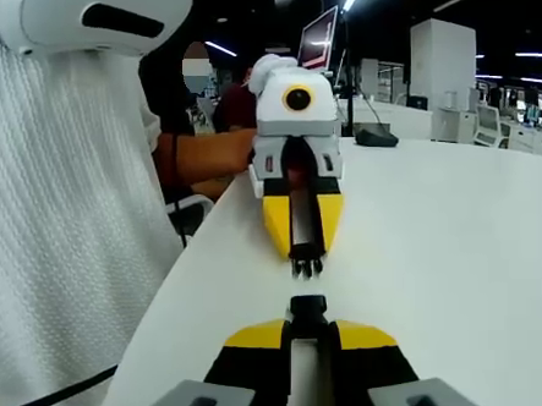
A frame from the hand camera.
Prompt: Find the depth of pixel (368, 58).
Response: 201.3in

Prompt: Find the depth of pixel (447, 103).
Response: 138.8in

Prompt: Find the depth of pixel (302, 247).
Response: 7.4in

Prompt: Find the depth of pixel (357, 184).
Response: 12.9in

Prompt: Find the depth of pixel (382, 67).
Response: 204.2in

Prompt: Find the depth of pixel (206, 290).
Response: 6.5in

